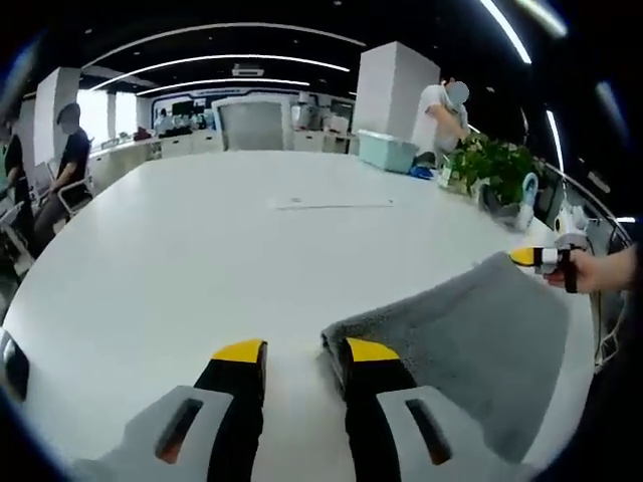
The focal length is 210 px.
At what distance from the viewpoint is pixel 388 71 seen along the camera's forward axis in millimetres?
2326

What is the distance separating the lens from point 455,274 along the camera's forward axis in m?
0.22

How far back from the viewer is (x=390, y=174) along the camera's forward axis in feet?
2.23

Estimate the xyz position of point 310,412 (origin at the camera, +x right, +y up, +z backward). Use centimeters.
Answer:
(-0.1, -9.6, -9.4)

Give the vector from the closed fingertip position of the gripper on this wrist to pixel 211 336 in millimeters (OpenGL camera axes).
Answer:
(-69, -15, -4)

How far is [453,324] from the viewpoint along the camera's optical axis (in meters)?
0.14

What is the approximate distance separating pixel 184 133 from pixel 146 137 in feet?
3.76

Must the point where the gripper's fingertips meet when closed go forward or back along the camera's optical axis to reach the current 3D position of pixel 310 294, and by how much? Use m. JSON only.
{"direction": "forward", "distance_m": 0.054}

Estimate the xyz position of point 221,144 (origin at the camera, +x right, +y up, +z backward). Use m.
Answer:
(-0.518, 0.571, -1.041)

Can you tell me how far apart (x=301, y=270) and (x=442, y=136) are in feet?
5.21

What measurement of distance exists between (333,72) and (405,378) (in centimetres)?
613.3

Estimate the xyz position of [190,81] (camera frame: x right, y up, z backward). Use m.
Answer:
(-3.293, 4.385, -3.758)

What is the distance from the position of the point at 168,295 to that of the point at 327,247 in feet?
0.57

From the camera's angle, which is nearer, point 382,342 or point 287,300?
point 382,342

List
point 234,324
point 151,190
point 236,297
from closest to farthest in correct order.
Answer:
point 234,324 < point 236,297 < point 151,190

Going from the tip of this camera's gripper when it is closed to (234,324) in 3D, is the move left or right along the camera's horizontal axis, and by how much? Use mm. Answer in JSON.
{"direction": "left", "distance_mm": 54}

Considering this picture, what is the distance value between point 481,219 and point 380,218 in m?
0.37

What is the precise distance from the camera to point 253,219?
28.3 centimetres

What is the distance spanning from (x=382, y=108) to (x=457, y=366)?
3.51 meters

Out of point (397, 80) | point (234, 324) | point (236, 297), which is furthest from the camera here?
point (397, 80)

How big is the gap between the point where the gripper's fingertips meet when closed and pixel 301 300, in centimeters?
4.7

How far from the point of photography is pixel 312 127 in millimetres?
3022

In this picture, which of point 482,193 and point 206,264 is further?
point 482,193

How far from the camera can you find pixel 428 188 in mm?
603

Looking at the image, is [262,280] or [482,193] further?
[482,193]

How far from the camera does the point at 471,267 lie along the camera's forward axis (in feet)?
0.78

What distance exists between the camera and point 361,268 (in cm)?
21.6
